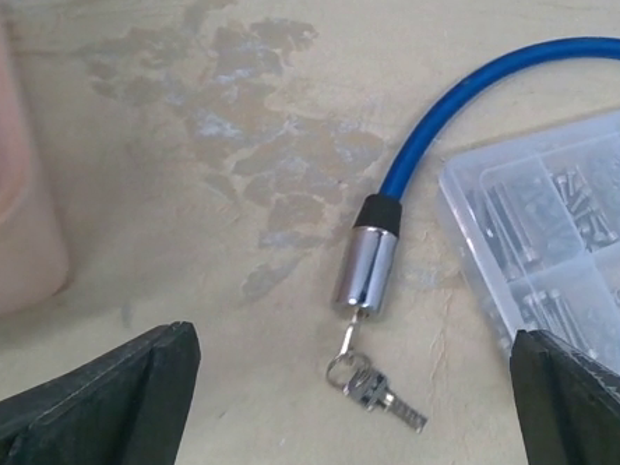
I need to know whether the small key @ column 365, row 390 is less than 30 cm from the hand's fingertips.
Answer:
Yes
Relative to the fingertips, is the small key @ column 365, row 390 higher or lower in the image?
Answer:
Lower
